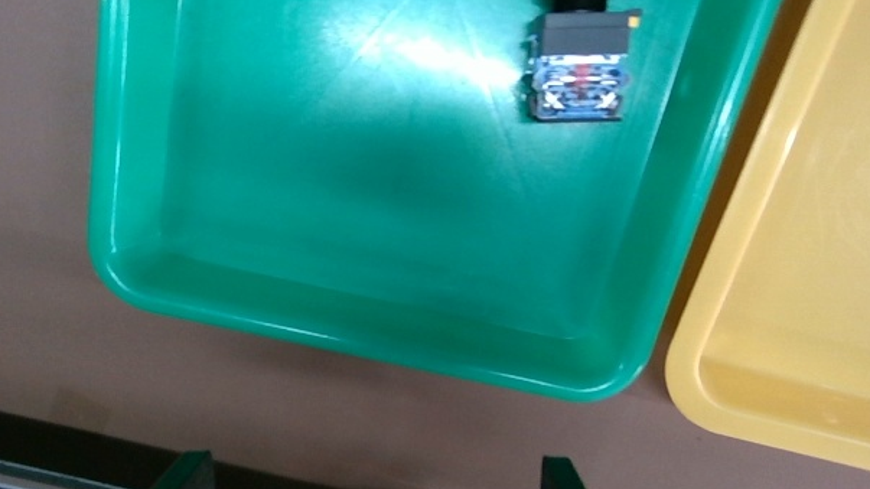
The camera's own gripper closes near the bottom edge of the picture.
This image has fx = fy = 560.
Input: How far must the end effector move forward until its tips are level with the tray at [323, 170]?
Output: ~10.0 centimeters
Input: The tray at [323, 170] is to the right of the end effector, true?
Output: nope
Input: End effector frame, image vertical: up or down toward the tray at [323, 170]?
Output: up
